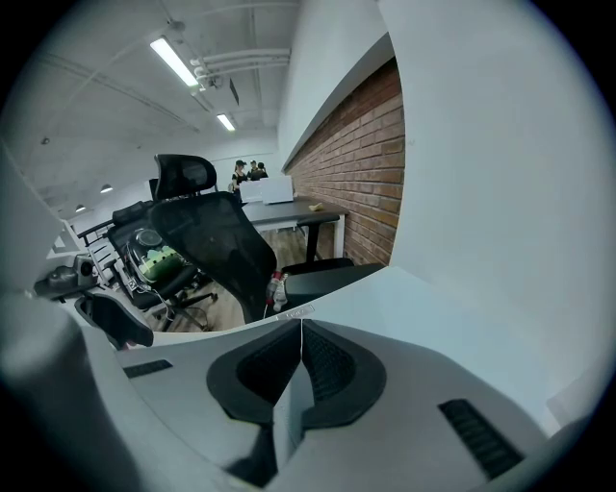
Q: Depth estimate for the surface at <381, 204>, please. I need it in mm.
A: around 594 millimeters
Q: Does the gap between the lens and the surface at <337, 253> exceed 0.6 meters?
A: yes
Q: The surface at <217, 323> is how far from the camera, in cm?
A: around 104 centimeters
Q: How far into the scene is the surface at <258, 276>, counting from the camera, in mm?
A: around 658 millimeters
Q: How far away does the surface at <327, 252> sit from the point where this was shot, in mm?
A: around 1346 millimeters
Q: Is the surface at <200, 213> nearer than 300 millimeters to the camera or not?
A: no
